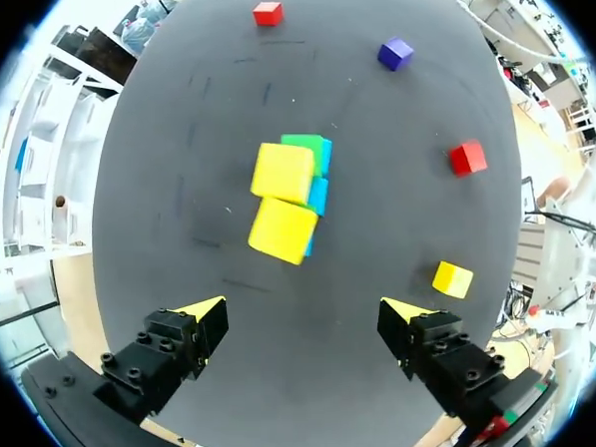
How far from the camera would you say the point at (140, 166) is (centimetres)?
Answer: Close to 22.1 centimetres.
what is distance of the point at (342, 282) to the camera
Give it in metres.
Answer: Approximately 0.202 metres.
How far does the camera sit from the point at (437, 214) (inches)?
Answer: The point at (437, 214) sits about 7.5 inches away.
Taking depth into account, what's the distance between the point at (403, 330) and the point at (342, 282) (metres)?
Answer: 0.131 metres or so.
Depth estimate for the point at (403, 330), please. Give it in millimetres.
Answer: It's about 71 millimetres away.
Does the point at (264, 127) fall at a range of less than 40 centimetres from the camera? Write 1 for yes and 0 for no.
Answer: 1
